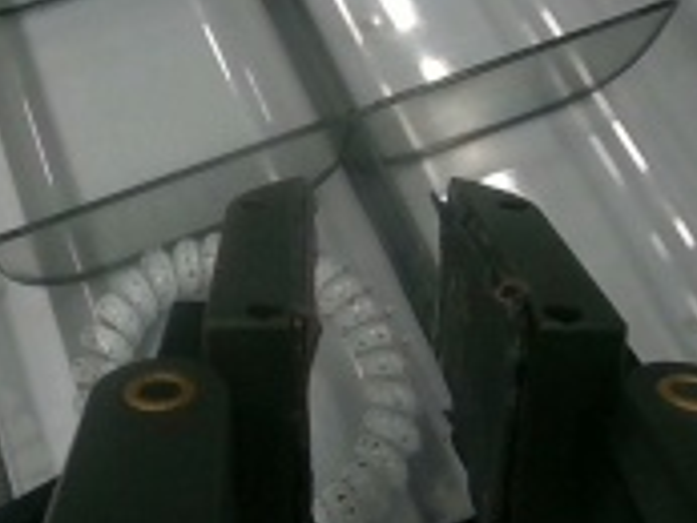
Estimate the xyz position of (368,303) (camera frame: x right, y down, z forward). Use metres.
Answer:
(0.003, 0.006, 0.131)

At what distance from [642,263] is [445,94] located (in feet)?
0.150

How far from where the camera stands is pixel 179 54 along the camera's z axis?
0.165 metres

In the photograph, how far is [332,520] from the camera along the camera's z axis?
12.1 cm

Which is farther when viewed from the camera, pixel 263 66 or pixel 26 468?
pixel 263 66

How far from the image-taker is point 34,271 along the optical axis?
0.469ft

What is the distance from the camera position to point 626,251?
15.8 centimetres

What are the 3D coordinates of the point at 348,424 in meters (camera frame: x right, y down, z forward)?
(0.000, 0.022, 0.121)

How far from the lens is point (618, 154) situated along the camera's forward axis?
0.539 feet

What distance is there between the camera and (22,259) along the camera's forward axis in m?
0.138

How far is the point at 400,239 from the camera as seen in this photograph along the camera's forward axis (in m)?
0.151

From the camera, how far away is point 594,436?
0.078 metres

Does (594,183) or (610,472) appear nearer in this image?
(610,472)

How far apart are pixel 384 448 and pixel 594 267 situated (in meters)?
0.059

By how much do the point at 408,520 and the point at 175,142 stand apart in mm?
77

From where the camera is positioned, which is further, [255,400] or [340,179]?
[340,179]

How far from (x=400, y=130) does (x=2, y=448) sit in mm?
87
